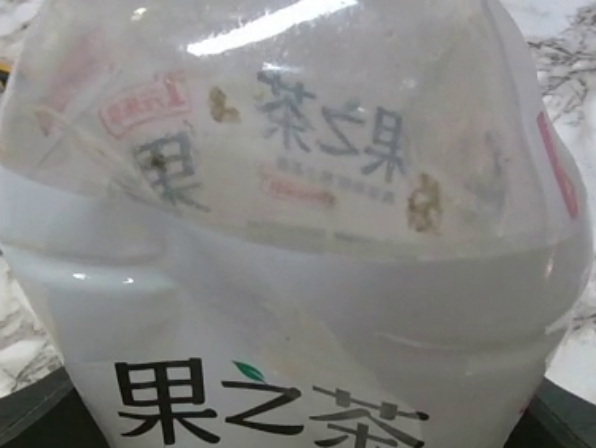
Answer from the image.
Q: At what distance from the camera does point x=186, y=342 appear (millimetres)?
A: 85 mm
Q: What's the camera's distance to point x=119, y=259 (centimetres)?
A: 8 cm
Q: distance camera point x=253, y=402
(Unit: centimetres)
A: 9 cm
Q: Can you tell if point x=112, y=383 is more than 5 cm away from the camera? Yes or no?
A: yes
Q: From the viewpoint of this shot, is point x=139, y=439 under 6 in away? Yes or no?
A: yes
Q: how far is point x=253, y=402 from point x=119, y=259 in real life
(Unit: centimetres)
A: 3 cm
